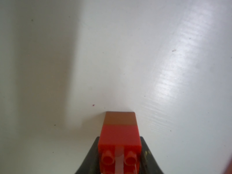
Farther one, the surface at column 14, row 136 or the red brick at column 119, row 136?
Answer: That's the surface at column 14, row 136.
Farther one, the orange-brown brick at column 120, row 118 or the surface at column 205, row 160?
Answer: That's the surface at column 205, row 160.
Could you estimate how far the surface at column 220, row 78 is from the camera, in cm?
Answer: Close to 8.2 centimeters.
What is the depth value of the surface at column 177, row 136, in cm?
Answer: Somewhere near 10.7 centimeters.
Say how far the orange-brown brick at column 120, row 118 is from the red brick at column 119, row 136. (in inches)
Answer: My estimate is 0.8 inches.
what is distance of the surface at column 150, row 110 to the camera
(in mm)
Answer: Its depth is about 98 millimeters.
